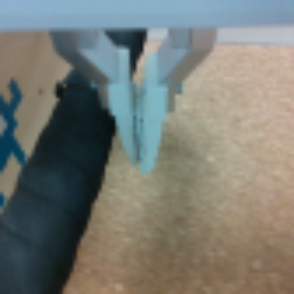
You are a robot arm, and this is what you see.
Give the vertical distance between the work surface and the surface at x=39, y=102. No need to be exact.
It's 43 mm up.
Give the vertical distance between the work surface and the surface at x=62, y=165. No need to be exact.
It's 72 mm up.
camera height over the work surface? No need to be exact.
The camera is at 279 mm.
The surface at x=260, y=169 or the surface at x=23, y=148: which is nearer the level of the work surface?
It's the surface at x=260, y=169.
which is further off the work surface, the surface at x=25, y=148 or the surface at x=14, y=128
It's the surface at x=14, y=128.
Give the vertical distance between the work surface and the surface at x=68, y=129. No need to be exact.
It's 77 mm up.
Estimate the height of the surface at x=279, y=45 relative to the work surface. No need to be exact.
It's 0 mm up.
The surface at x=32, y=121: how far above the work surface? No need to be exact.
It's 40 mm up.
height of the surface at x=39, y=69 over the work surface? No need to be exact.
Its height is 63 mm.
